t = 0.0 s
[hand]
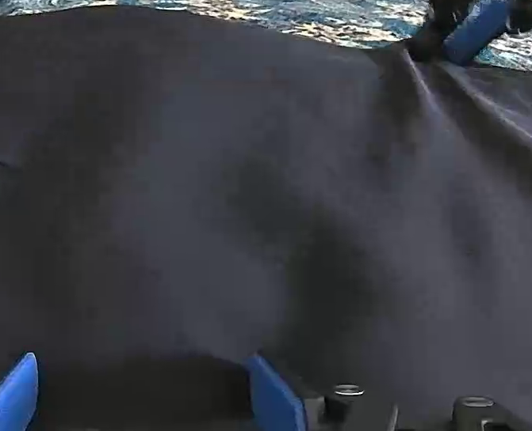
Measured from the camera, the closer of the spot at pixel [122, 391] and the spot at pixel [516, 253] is the spot at pixel [122, 391].
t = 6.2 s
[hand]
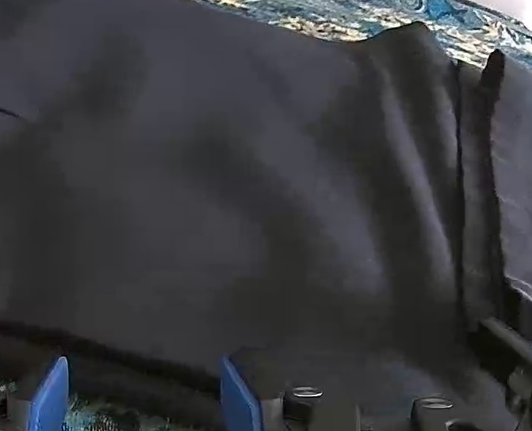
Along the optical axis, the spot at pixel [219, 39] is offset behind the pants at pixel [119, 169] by 60 millimeters.
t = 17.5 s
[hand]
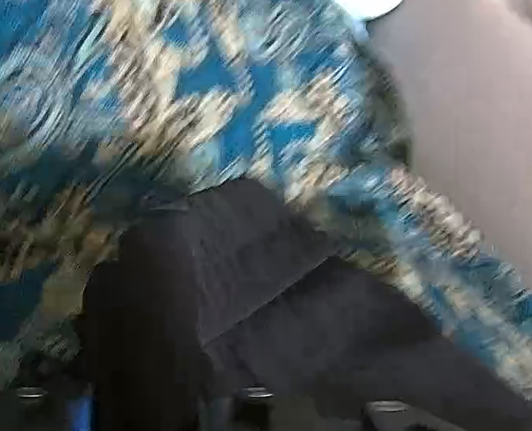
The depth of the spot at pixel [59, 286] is 192 millimeters.
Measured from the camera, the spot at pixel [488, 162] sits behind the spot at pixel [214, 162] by 227 millimeters.
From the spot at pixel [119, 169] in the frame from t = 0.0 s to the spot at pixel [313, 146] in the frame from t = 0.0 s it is 75 millimeters.
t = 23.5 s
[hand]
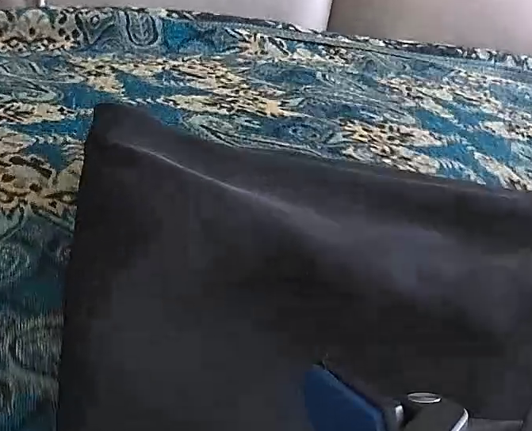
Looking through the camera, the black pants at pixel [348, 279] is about 221 millimeters away.
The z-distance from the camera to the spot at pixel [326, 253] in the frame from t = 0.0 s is 195 millimeters.
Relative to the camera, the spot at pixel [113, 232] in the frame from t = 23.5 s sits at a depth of 217 millimeters.
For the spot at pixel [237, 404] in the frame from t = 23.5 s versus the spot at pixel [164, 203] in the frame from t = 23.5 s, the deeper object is the spot at pixel [164, 203] in the frame from t = 23.5 s.
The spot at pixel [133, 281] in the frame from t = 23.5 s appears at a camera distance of 205 millimeters.
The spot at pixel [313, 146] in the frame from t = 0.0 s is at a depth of 229 millimeters.
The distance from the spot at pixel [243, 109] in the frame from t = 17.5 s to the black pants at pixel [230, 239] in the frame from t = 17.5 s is 124 millimeters.
